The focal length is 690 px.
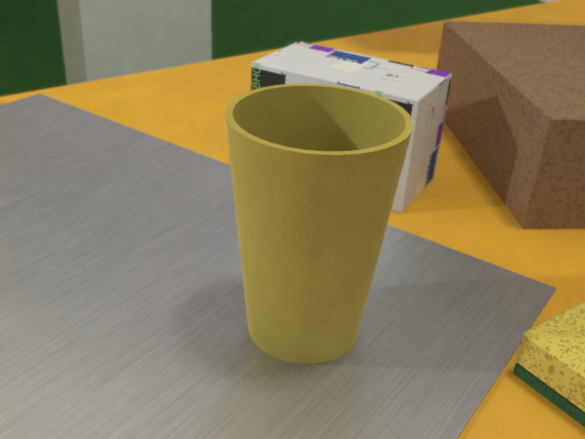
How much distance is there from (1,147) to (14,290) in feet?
0.588

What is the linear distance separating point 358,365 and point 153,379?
9.2 cm

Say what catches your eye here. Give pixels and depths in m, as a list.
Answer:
- cup (312,209): 0.264 m

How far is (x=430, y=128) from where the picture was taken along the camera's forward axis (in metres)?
0.445

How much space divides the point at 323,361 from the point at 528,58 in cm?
30.1

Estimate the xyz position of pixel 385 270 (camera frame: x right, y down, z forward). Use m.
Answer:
(0.051, 0.028, 0.383)

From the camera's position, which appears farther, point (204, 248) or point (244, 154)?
point (204, 248)

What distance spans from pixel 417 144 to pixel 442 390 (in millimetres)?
174

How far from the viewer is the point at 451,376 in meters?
0.312

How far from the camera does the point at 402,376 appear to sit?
0.310 m

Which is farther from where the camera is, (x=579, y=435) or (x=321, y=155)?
(x=579, y=435)

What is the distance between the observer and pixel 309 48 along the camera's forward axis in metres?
0.483

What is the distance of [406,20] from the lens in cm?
430.4

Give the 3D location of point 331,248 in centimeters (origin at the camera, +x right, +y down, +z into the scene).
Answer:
(1.5, 1.1, 27.5)

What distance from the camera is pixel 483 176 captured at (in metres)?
0.496

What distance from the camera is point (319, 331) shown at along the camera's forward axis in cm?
30.3

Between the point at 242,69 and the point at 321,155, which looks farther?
the point at 242,69

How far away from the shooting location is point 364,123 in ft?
1.022
